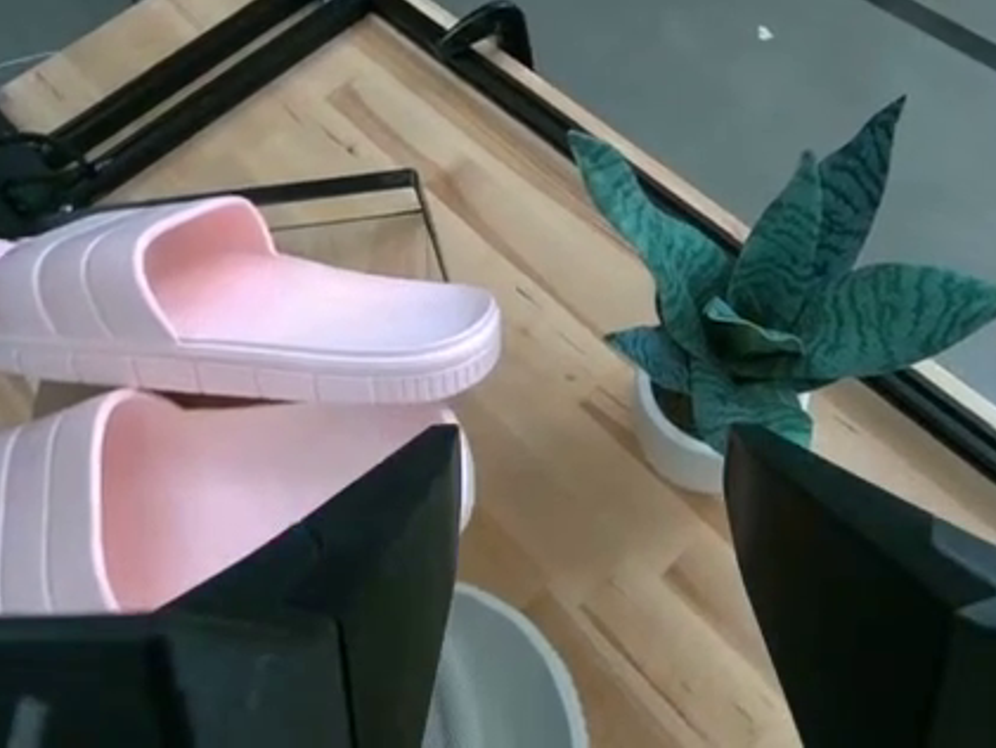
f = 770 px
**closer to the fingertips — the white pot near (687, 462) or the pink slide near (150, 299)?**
the pink slide

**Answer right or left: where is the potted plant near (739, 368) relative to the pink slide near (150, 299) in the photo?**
right

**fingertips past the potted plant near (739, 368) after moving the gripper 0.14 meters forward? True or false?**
false

